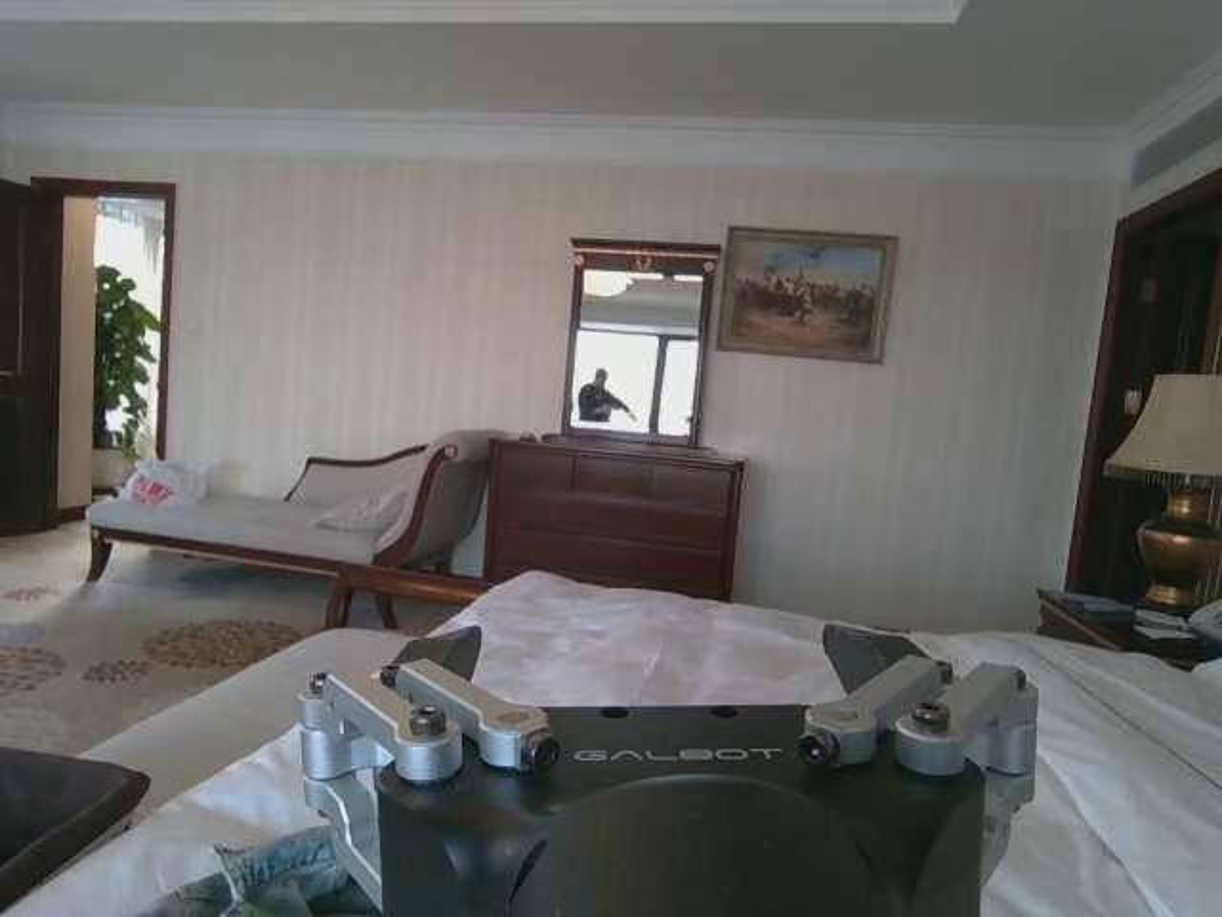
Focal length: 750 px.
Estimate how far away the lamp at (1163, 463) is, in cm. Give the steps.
True size ≈ 70.7 cm
Endpoints: (1163, 375), (1163, 606)
Size in pixels = 606 − 375 = 231 px
Depth = focal length × true size ÷ size in pixels = 750 × 70.7 ÷ 231 = 229.5 cm
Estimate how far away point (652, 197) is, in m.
3.769
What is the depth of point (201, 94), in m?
3.842
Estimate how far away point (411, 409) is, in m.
4.059
